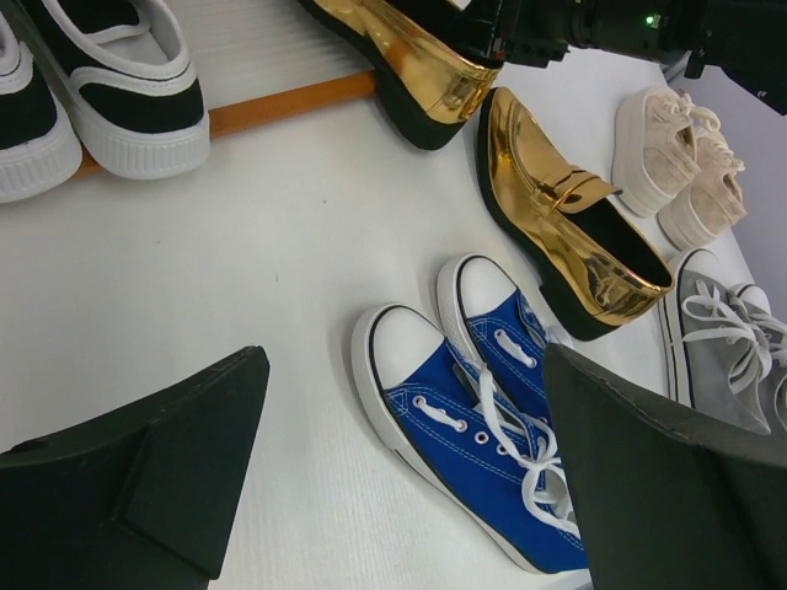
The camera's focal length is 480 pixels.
If the rule is 'grab the loafer located at (603,273) unless it is closer to the camera than the ribbed white sole located at (39,165)', should the loafer located at (603,273) be grabbed?
Answer:
yes
If the photo is rotated 180 degrees, on which side of the ribbed white sole located at (39,165) does the loafer located at (603,273) appear, left or right?
Answer:
left
Which side of the loafer located at (603,273), left or right, should a spoon go if it must sit between the loafer located at (603,273) and the ribbed white sole located at (39,165) in the picture?
Answer:
left
